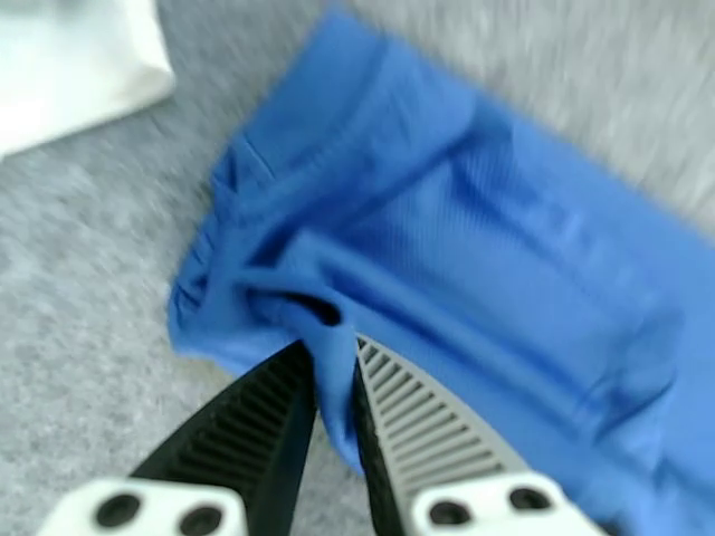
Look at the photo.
What's the z-distance of the spot at (207, 373) from the camera? Along the camera's viewing axis, the spot at (207, 373) is 0.155 m out.
Estimate how far from the lens the spot at (374, 455) is. Looking through the camera, the spot at (374, 455) is about 0.092 m away.
In this picture, how far from the camera is the spot at (492, 101)? The estimated depth of the spot at (492, 101) from the camera is 0.142 m.
How far does the spot at (58, 95) lie from the point of view of this shot? Seen from the camera, the spot at (58, 95) lies at a depth of 0.128 m.
Compute the norm of the vector from the spot at (58, 95) to the spot at (492, 101). A string stretched from the spot at (58, 95) to the spot at (492, 101) would measure 0.113 m.
The spot at (327, 319) from the spot at (207, 373), distance? The distance separating the spot at (327, 319) and the spot at (207, 373) is roughly 0.049 m.
Checking: how far is the spot at (550, 122) from my camera right now? Seen from the camera, the spot at (550, 122) lies at a depth of 0.146 m.
